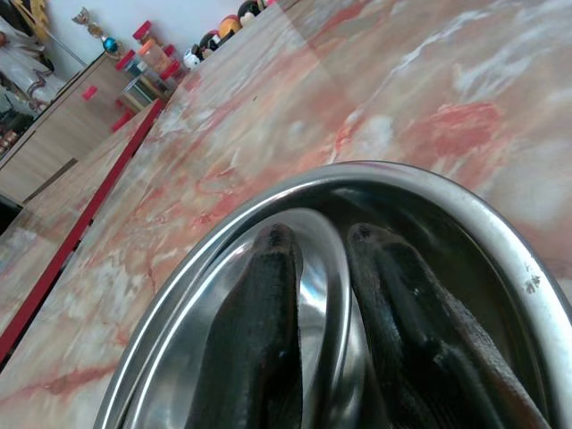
Less than 0.2 m between the lens and the larger bowl at (500, 242)? Answer yes or no. Yes
Would you say the marble table at (375, 99) or the small bowl at (326, 269) is farther from the camera? The marble table
Find the depth of the point at (524, 323). Measure in metres. 0.085 m
In this picture, how far from the camera is the point at (307, 233), in metres? 0.147 m
I'd like the distance from the camera to the point at (331, 102). Measure in metres. 0.287 m
